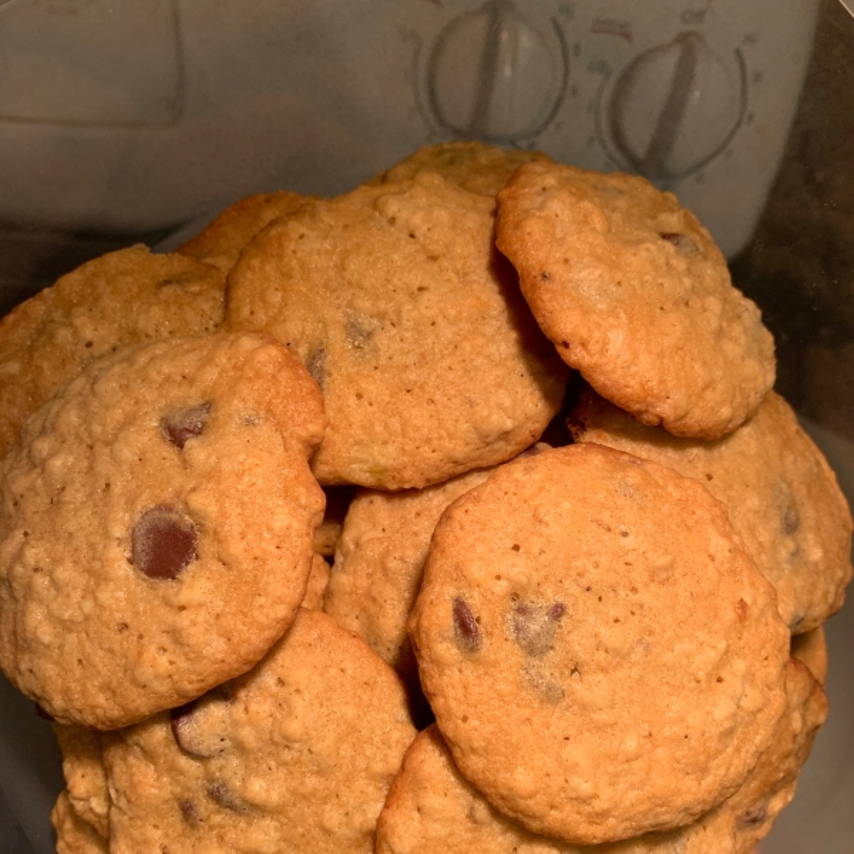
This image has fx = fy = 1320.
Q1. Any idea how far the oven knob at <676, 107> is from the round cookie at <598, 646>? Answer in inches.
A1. 6.0 in

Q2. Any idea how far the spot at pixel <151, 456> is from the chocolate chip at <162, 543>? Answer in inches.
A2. 0.7 in

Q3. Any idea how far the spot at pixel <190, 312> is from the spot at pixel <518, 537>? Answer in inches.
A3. 3.5 in

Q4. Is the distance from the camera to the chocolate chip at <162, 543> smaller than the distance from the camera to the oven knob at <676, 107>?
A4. yes

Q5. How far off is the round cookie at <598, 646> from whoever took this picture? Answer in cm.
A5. 24.7 cm

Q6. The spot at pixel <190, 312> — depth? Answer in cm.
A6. 28.4 cm

